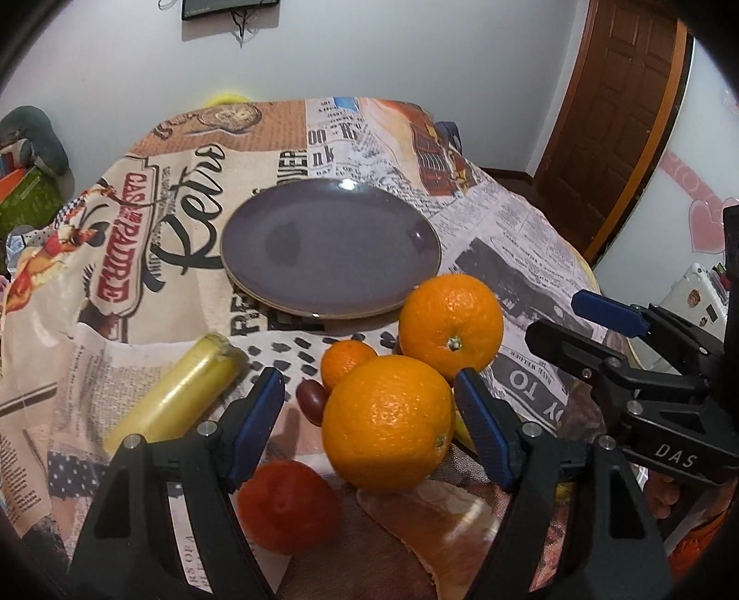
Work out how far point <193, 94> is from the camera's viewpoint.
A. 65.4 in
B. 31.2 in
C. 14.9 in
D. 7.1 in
B. 31.2 in
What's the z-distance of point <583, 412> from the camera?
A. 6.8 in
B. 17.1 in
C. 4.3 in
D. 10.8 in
A. 6.8 in
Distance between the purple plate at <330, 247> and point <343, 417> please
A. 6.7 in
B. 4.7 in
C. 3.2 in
A. 6.7 in
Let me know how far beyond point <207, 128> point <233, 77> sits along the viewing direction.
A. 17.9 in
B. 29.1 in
A. 17.9 in
